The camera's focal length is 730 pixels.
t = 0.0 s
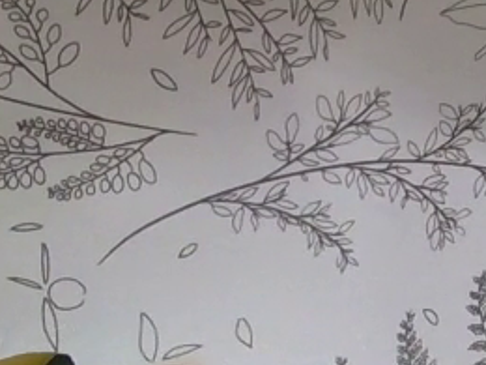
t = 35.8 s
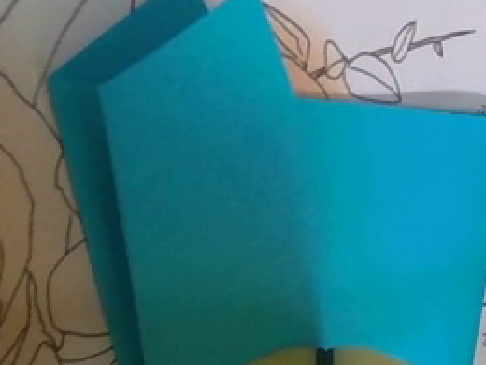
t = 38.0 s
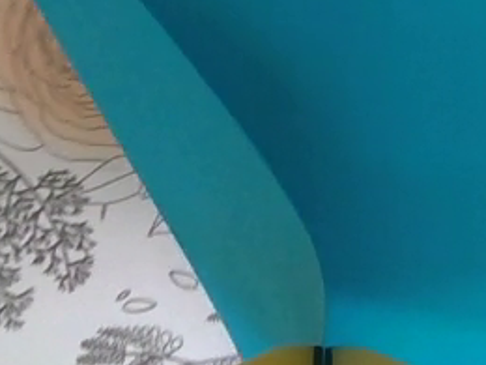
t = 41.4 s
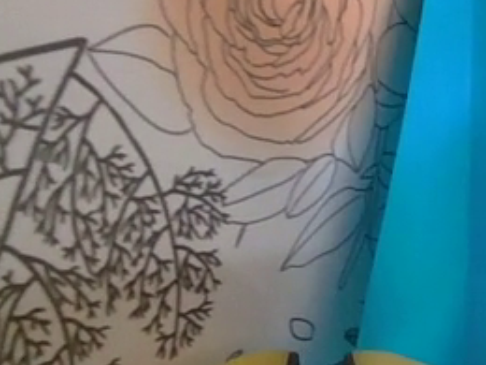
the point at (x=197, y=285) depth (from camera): 9.3 centimeters
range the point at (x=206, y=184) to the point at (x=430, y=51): 4.3 centimeters
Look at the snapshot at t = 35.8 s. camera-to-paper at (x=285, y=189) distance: 8.5 centimeters
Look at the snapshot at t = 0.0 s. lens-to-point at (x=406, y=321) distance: 16.3 centimeters
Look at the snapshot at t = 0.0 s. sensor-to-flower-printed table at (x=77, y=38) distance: 13.1 centimeters
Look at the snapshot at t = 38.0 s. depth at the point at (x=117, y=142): 13.5 centimeters
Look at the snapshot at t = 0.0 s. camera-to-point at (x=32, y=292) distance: 14.1 centimeters
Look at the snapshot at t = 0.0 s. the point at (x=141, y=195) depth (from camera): 14.1 centimeters
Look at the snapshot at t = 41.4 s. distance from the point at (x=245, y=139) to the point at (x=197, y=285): 1.9 centimeters
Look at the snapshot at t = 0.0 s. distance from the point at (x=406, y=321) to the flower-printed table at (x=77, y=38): 9.3 centimeters
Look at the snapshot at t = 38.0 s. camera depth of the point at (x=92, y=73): 12.5 centimeters
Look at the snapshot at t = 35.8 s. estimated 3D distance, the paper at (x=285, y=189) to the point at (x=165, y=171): 1.6 centimeters
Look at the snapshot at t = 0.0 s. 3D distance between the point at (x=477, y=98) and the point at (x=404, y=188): 2.5 centimeters
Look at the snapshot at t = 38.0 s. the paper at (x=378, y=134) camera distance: 11.5 centimeters
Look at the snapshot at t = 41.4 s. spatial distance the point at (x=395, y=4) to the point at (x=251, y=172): 3.5 centimeters
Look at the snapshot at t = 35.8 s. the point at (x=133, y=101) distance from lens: 7.2 centimeters
